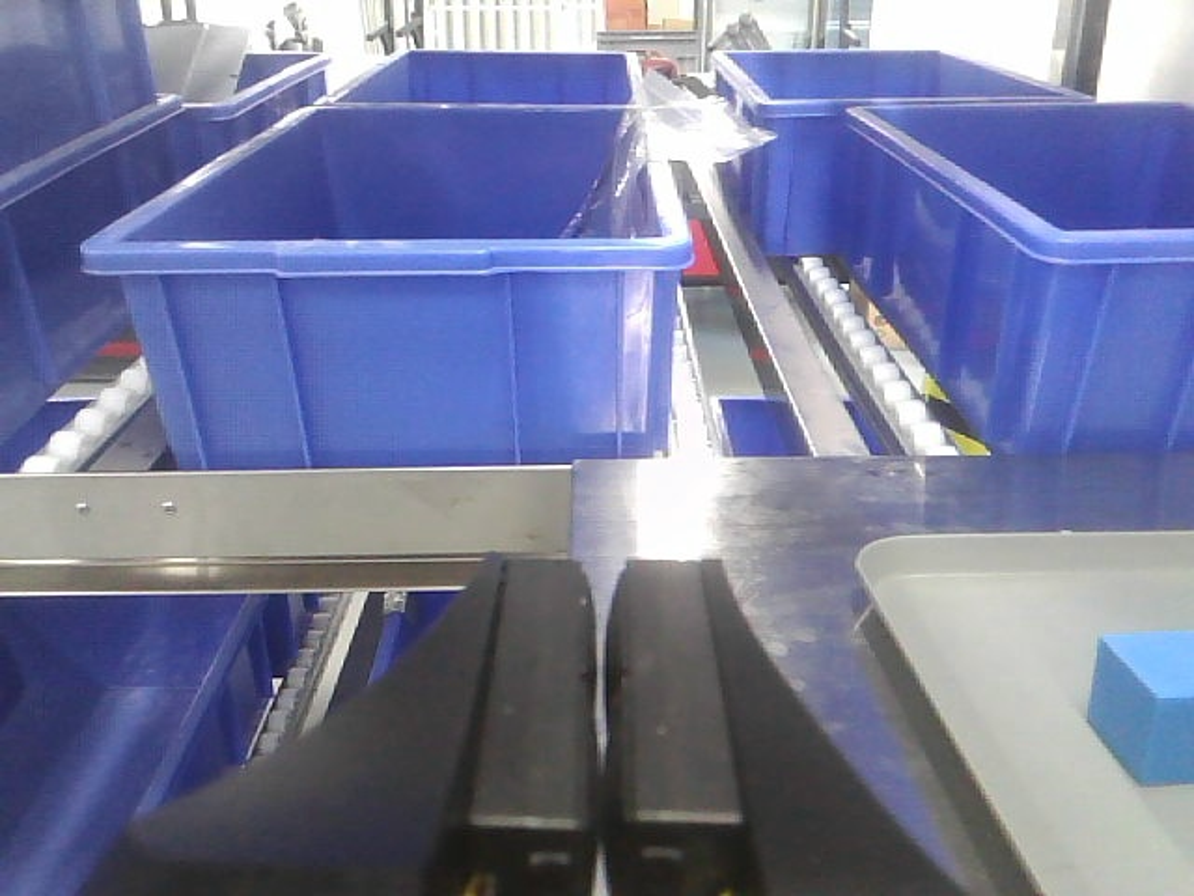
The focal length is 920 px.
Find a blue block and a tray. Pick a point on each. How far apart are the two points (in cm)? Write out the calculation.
Blue block: at (1140, 702), depth ≈ 29.3 cm
Tray: at (972, 616), depth ≈ 39.0 cm
Gap across the image ≈ 1.2 cm
Depth gap = 39.0 - 29.3 = 9.7 cm
Straight-line distance = √(gap across the image² + depth gap²) = √(1.2² + 9.7²) = 9.8 cm
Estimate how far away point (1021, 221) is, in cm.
55.3
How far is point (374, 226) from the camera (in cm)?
95.1
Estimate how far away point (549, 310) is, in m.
0.542
